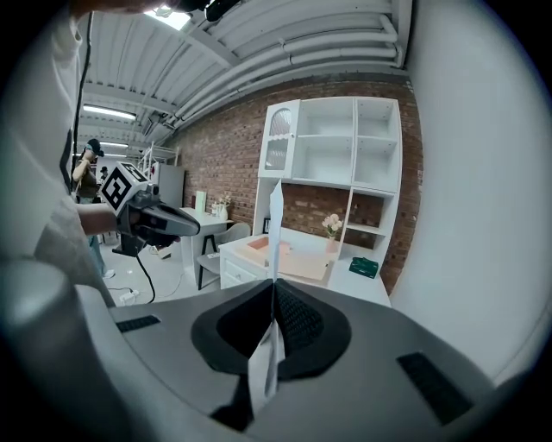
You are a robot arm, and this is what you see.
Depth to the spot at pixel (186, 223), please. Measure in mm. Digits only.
211
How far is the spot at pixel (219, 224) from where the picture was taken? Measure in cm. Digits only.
148.9
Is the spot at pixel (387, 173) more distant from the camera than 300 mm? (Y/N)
Y.
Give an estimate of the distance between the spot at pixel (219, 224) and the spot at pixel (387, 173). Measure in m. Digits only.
1.714
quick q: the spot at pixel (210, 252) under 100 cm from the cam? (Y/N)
N.
